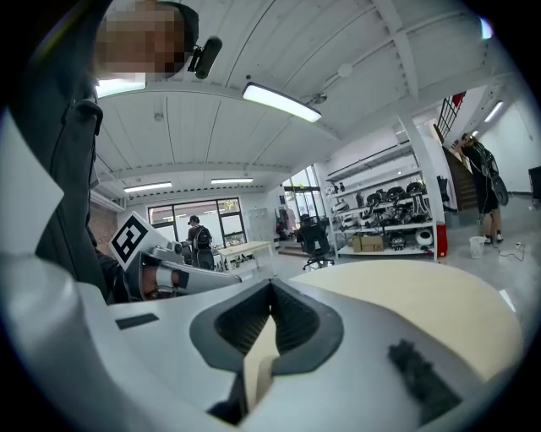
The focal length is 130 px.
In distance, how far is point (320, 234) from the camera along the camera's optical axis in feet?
7.639

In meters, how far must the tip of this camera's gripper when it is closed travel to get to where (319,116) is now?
2.261

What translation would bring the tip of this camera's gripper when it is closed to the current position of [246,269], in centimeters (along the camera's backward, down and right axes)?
(-335.0, 146.7, -75.6)

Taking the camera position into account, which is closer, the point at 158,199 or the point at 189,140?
the point at 189,140

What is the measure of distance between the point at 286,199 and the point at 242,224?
215.4 centimetres

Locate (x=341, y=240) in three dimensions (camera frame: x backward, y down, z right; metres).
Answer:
(-3.092, 0.637, 1.794)

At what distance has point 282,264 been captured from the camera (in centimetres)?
337.8

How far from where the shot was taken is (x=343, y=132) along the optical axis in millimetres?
2532

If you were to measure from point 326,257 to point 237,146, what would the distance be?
3319 mm

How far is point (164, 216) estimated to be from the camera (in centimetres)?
378.5

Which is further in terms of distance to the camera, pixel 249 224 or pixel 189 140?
pixel 249 224

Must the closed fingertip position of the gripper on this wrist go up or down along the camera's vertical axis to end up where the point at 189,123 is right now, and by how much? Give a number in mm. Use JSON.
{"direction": "up", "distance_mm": 1530}

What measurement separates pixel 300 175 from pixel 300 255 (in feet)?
11.677

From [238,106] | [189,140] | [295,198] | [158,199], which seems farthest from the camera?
[295,198]

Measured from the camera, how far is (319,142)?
2.893 meters

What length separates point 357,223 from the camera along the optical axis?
8.100ft

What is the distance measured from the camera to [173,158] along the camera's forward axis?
218.0cm

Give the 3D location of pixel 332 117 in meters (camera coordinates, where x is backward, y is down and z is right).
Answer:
(-2.052, -2.016, 1.208)

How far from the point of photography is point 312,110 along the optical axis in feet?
4.763

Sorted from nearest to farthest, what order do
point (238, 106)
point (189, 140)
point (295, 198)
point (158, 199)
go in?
point (238, 106) → point (189, 140) → point (158, 199) → point (295, 198)

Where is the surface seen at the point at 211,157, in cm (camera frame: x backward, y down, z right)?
(-265.9, -140.0, -143.7)

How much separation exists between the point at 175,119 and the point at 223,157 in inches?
58.34

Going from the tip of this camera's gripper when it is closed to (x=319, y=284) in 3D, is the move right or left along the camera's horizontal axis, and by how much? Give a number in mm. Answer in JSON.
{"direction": "right", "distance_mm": 257}

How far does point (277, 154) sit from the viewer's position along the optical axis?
326.4 cm

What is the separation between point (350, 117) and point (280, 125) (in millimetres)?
1551

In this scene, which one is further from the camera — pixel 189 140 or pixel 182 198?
pixel 182 198

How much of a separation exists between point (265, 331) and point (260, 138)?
2.961 metres
